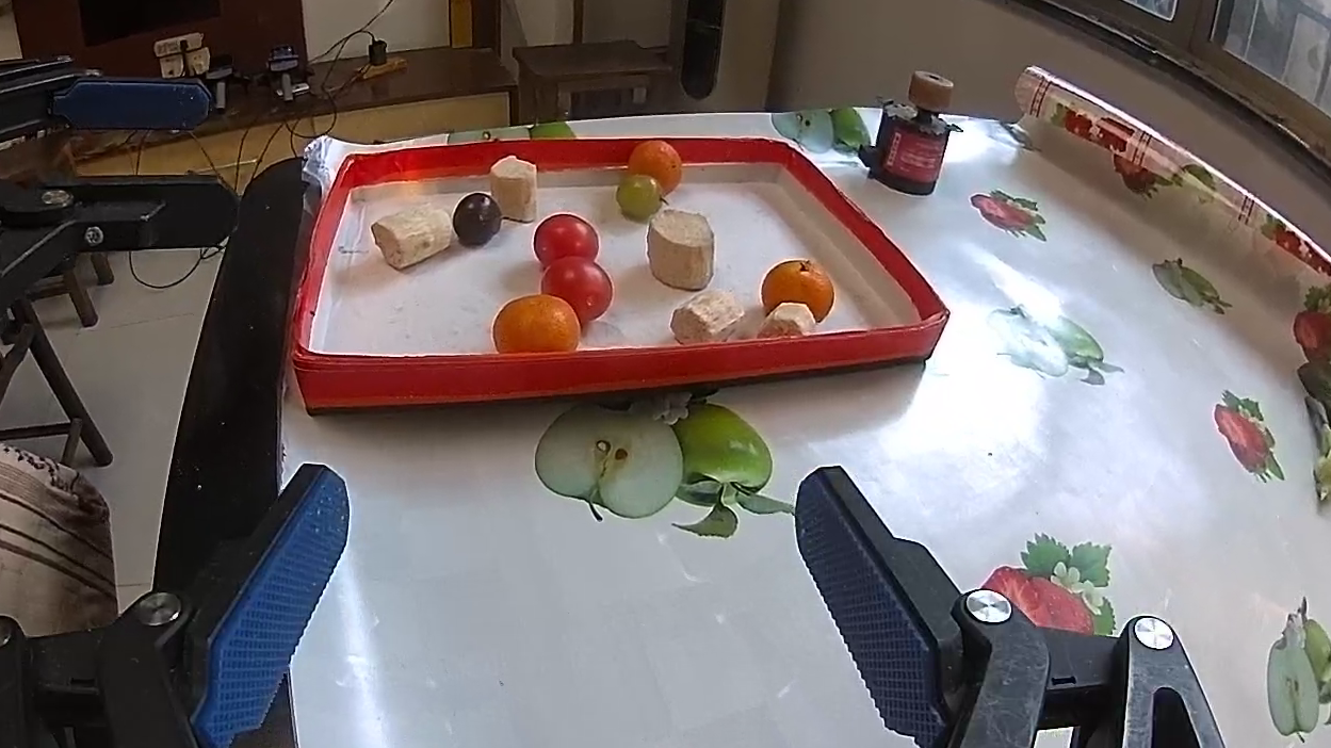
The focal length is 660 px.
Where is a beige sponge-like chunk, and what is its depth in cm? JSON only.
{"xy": [512, 179], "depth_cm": 36.8}
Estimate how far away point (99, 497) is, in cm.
44.0
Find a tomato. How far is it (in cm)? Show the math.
Location: (578, 279)
Endpoints: (551, 263), (606, 309)
Span in the image = sqrt((606 - 551)**2 + (309 - 263)**2) = 72 px
True span ~ 3.2 cm
Distance = focal length * true span / span in the image = 660 * 3.2 / 72 = 29.3 cm
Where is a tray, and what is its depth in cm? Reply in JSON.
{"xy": [382, 337], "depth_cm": 28.9}
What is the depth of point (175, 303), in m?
1.502
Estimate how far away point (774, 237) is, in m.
0.383
